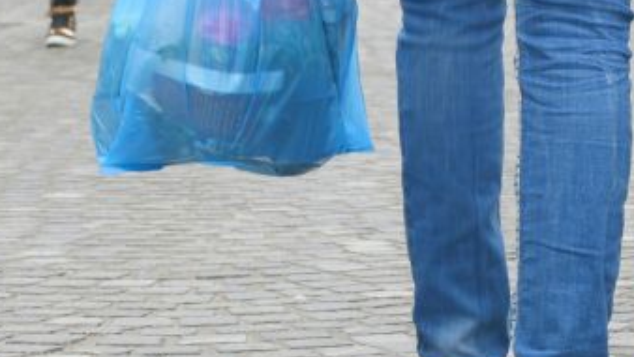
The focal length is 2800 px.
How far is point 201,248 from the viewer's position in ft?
21.1

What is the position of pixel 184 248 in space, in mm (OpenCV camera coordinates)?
(-304, 162, 6442)

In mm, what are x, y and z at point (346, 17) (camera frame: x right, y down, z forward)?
(46, -251, 4380)

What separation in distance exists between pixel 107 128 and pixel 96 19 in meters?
9.00

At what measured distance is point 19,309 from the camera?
224 inches

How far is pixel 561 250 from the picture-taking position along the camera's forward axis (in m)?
3.81

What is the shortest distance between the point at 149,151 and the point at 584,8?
89 centimetres

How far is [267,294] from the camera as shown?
19.0 feet

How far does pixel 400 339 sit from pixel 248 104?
1.00 meters

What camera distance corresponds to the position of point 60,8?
458 inches

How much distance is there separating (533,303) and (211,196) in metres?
3.58

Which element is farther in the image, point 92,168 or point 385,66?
point 385,66

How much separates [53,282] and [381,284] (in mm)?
715

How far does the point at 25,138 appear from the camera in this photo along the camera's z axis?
8730mm

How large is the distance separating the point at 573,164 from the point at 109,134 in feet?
3.01

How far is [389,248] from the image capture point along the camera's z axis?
6397 mm

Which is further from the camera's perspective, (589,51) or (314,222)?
(314,222)

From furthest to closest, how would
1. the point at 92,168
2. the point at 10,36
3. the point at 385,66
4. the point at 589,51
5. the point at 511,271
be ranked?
1. the point at 10,36
2. the point at 385,66
3. the point at 92,168
4. the point at 511,271
5. the point at 589,51

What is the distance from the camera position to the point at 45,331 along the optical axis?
541 cm

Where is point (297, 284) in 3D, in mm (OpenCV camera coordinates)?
(-41, 223, 5895)

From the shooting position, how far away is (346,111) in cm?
444

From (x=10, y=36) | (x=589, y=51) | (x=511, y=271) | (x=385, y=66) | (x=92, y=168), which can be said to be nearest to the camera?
(x=589, y=51)

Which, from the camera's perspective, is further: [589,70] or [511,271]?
[511,271]
